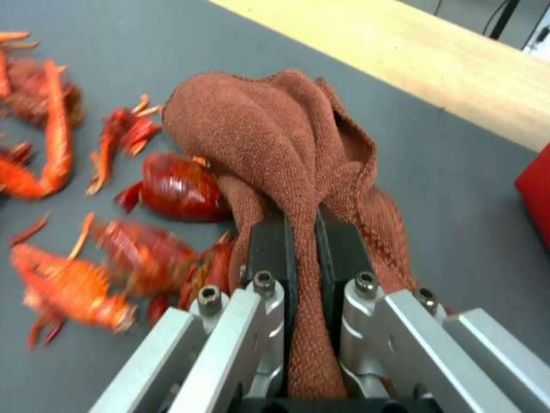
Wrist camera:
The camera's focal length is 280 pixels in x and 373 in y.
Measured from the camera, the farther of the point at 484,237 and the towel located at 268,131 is the point at 484,237.
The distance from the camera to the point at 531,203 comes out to 211 millimetres.
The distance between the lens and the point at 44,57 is 215 millimetres.
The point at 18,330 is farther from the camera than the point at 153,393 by 54 millimetres.
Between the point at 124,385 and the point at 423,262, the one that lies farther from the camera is the point at 423,262.
